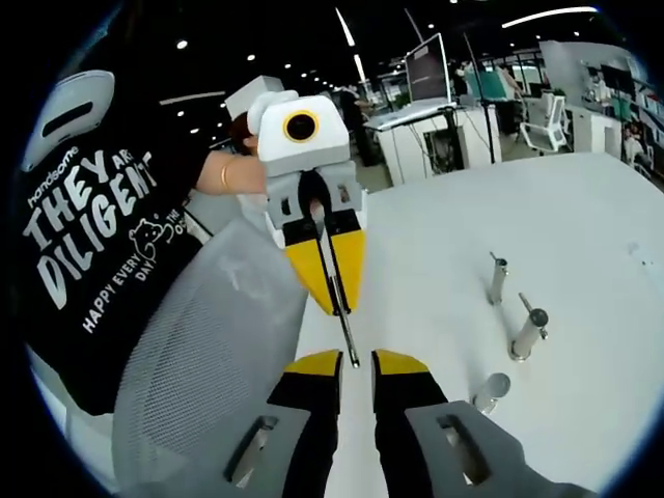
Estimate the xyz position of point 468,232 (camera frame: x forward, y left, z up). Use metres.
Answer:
(0.320, -0.201, 0.033)

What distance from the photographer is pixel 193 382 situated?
0.174 meters

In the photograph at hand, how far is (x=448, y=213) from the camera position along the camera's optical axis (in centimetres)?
38.2

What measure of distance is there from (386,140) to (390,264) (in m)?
1.792

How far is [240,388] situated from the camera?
21.7 cm

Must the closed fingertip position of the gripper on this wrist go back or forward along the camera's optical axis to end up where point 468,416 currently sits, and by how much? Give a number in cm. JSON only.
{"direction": "back", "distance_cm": 8.1}

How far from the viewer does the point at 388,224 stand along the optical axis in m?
0.423

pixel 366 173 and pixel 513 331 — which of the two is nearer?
pixel 513 331

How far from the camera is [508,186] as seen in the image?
379mm

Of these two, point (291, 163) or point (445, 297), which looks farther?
point (445, 297)

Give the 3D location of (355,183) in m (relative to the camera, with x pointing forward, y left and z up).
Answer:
(0.168, -0.007, 0.055)

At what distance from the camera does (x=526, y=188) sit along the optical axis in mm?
349

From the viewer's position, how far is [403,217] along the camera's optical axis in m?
0.428

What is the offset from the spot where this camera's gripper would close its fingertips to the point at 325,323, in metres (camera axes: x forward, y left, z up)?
(0.161, 0.032, -0.034)

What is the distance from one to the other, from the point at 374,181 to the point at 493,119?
1723 mm

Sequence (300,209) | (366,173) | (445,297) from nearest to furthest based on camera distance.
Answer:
(300,209)
(445,297)
(366,173)

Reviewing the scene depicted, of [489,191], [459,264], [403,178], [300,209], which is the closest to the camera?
[300,209]

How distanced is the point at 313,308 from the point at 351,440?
0.646 ft

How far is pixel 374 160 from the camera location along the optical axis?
3.462 meters

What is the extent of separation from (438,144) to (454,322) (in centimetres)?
241.4

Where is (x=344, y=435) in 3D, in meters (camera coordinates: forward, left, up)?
(0.158, 0.001, -0.177)

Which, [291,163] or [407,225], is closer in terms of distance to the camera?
[291,163]

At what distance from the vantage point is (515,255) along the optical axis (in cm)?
24.6

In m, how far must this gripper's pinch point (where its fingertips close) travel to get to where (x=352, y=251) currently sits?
0.063

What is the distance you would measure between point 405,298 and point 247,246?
0.255m

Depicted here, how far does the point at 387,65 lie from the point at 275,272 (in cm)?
527.4

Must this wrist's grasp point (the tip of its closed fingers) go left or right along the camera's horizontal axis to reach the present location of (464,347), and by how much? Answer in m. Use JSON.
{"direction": "right", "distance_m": 0.119}
